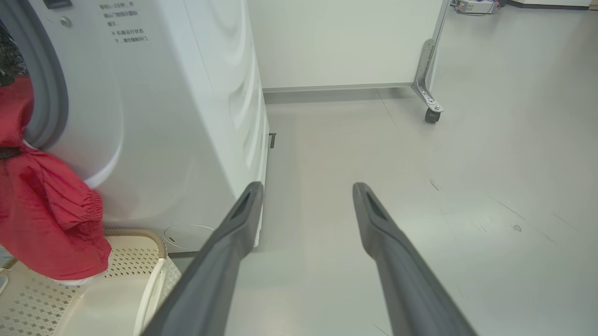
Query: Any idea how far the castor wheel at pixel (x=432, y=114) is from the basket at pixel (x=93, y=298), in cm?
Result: Approximately 104.6 centimetres.
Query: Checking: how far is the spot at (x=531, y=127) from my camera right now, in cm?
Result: Approximately 75.3 centimetres.
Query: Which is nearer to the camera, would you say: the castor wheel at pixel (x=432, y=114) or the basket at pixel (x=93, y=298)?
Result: The basket.
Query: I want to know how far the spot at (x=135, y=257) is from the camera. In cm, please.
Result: Approximately 42.8 centimetres.
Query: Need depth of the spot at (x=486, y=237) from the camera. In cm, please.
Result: Approximately 48.8 centimetres.
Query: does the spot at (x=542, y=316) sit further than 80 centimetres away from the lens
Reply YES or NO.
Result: NO.
